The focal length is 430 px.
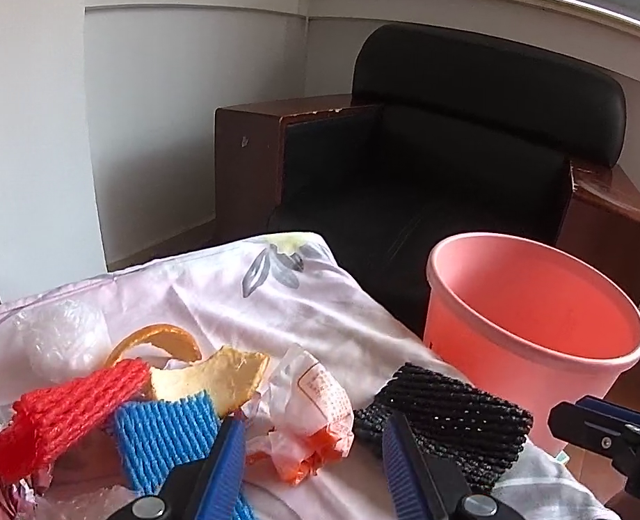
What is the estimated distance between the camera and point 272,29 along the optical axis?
1.39 meters

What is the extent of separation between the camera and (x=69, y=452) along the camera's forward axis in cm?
20.6

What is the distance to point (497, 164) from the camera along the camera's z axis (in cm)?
103.9

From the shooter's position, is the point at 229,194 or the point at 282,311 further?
the point at 229,194

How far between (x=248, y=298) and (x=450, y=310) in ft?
0.55

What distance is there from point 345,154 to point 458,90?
38.8 cm

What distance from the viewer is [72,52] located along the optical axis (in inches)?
25.96

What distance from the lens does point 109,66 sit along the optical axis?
3.139ft

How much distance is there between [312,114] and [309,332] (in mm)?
686

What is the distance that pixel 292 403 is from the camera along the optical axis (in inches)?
8.17

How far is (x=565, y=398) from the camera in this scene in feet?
0.91

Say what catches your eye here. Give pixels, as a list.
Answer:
- blue foam net (174,445)

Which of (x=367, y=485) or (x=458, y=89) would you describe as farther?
(x=458, y=89)

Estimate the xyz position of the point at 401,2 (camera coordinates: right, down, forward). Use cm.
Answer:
(27.1, -88.1, 124.8)

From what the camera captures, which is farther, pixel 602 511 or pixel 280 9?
pixel 280 9

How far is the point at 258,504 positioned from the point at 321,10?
1.62 meters

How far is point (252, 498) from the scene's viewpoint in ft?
0.66

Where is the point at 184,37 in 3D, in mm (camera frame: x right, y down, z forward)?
(-394, -672, 1111)
